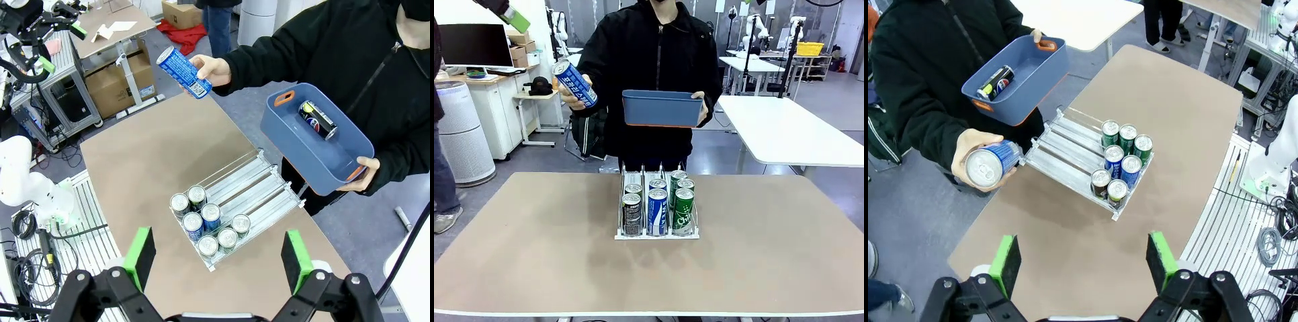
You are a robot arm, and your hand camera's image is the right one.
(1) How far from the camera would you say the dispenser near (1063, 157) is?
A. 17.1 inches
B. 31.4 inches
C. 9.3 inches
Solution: B. 31.4 inches
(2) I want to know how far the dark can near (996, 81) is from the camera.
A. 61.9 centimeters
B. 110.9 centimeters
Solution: A. 61.9 centimeters
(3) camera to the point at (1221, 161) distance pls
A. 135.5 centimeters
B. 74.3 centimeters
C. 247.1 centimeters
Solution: B. 74.3 centimeters
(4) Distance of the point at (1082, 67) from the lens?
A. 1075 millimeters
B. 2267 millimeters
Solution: B. 2267 millimeters
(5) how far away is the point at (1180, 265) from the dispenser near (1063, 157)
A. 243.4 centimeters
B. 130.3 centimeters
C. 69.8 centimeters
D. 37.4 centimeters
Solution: C. 69.8 centimeters
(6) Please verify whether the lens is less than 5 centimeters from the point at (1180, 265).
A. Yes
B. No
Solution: B. No
